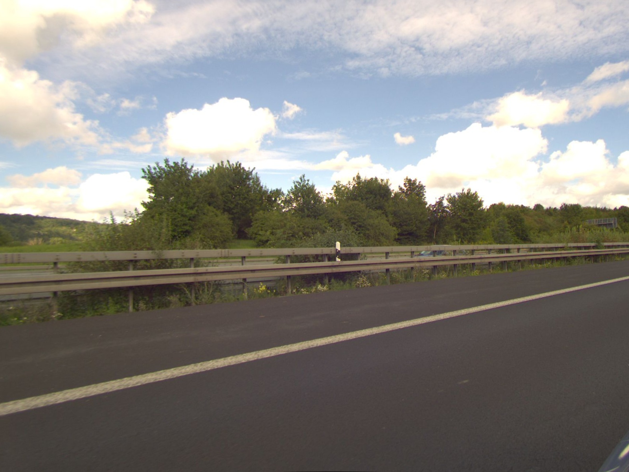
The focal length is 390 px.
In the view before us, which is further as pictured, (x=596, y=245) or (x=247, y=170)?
(x=247, y=170)

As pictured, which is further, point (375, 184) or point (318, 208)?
point (375, 184)

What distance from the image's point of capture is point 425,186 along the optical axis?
51050 millimetres

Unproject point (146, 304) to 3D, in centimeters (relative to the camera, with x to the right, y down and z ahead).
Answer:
(-376, 147, 896)

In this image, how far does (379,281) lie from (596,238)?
1979cm

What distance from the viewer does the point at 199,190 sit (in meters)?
32.1

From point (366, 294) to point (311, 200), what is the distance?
30929 millimetres

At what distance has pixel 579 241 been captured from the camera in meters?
22.3

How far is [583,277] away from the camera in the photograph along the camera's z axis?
13.4m

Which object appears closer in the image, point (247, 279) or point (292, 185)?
point (247, 279)

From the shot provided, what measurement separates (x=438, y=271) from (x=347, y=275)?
5504 mm

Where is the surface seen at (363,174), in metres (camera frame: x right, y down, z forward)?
(6.08, -7.30, 47.82)

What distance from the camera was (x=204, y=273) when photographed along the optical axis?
903cm

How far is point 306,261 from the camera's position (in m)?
10.8

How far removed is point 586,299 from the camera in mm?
8859

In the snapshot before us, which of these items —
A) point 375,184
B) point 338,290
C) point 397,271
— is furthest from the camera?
point 375,184

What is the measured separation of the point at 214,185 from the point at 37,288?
1315 inches

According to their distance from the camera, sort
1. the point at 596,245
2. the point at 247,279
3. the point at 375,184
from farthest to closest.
the point at 375,184, the point at 596,245, the point at 247,279

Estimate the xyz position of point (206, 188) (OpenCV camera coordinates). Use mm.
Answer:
(-10762, -4589, 39424)

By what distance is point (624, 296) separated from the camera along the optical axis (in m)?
9.15

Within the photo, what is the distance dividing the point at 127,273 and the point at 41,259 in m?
1.44

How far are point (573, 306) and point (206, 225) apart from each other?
2872 cm

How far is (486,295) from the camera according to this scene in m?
9.27
